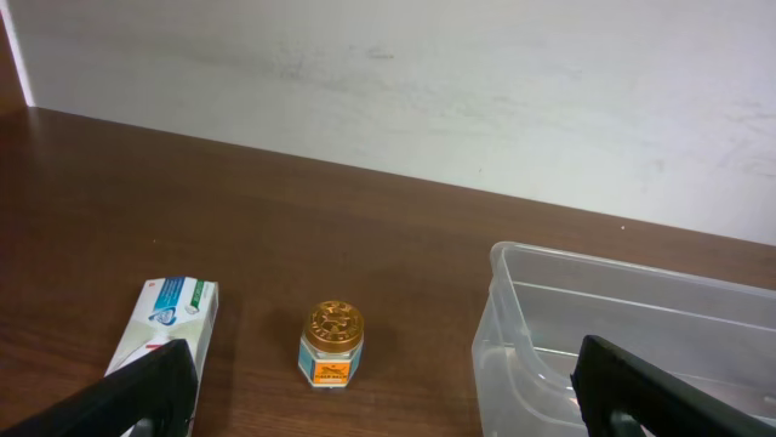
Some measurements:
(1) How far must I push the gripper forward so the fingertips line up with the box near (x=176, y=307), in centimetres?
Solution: 14.8 centimetres
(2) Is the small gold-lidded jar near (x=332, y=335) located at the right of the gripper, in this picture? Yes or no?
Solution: No
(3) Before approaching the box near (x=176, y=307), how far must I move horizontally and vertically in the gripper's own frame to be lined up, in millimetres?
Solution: Left: 149 millimetres; down: 104 millimetres
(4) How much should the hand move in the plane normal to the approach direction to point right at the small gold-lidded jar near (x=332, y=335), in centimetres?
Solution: Left: 3.7 centimetres; down: 10.7 centimetres
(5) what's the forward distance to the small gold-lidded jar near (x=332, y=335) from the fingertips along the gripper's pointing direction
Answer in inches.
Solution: 4.9 inches
